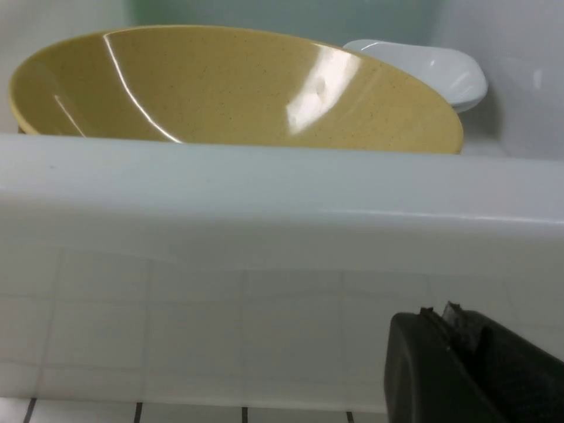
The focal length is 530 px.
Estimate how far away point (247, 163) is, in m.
0.139
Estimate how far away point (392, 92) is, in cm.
32.4
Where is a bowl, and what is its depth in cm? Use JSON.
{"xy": [234, 89], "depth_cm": 36.7}
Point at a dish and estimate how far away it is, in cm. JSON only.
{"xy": [434, 67], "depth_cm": 49.3}
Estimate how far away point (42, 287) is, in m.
0.179
